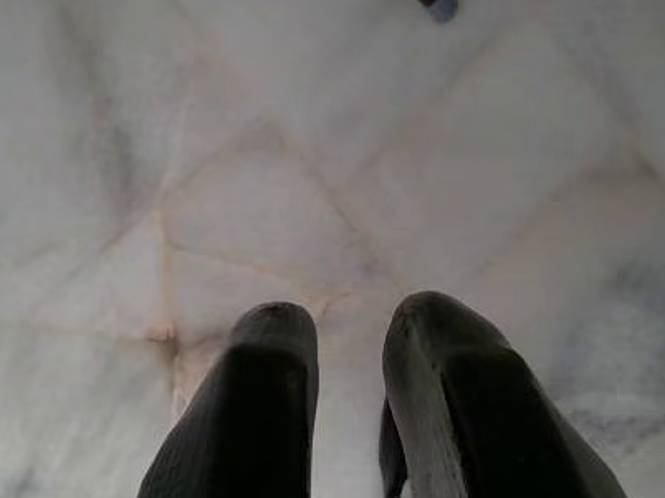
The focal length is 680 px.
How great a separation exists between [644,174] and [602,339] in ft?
0.532

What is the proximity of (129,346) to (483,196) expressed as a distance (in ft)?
1.277

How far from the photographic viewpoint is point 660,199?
65.1 centimetres

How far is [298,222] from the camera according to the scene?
0.682 meters

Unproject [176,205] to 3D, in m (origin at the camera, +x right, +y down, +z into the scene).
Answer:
(-0.162, -0.044, 0.696)

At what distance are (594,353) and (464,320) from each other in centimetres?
61.0

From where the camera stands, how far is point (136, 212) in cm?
70.1

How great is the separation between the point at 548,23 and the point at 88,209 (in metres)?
0.502

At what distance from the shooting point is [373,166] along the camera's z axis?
2.227ft

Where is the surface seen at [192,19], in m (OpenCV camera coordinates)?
(-0.147, -0.241, 0.712)

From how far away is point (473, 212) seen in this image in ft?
2.182

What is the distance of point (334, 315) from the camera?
671mm

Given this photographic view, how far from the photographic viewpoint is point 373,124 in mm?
682

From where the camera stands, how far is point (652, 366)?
0.637 meters
